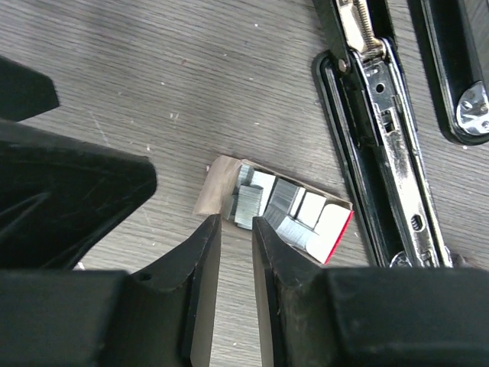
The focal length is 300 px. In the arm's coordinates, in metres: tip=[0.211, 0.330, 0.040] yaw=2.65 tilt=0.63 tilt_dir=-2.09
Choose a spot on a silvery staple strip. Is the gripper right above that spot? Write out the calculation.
Silvery staple strip: pixel (250, 194)
Going straight down, the gripper lands at: (236, 213)
Error right in the picture ≈ 0.007 m
Error up in the picture ≈ 0.010 m
Picture right, in the arm's axes = (cos(yaw), sin(yaw)) = (cos(2.65), sin(2.65)) = (-0.882, 0.472)
Picture up, in the arm's axes = (-sin(yaw), cos(yaw)) = (-0.472, -0.882)
Move = error right × picture right + error up × picture up = 0.007 × (-0.882, 0.472) + 0.010 × (-0.472, -0.882) = (-0.011, -0.006) m
New position = tip + move = (0.211, 0.330) + (-0.011, -0.006) = (0.200, 0.324) m
Distance to move = √((-0.011)² + (-0.006)²) = 0.013 m
Lined up (within 0.02 m)? 0.013 < 0.02, so yes
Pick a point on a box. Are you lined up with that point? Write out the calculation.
Box: pixel (223, 187)
Going straight down, the gripper lands at: (236, 213)
Error right in the picture ≈ -0.007 m
Error up in the picture ≈ 0.013 m
Picture right, in the arm's axes = (cos(yaw), sin(yaw)) = (cos(2.65), sin(2.65)) = (-0.882, 0.472)
Picture up, in the arm's axes = (-sin(yaw), cos(yaw)) = (-0.472, -0.882)
Move = error right × picture right + error up × picture up = -0.007 × (-0.882, 0.472) + 0.013 × (-0.472, -0.882) = (0.000, -0.015) m
New position = tip + move = (0.211, 0.330) + (0.000, -0.015) = (0.211, 0.315) m
Distance to move = √(0.000² + (-0.015)²) = 0.015 m
Lined up (within 0.02 m)? 0.015 < 0.02, so yes
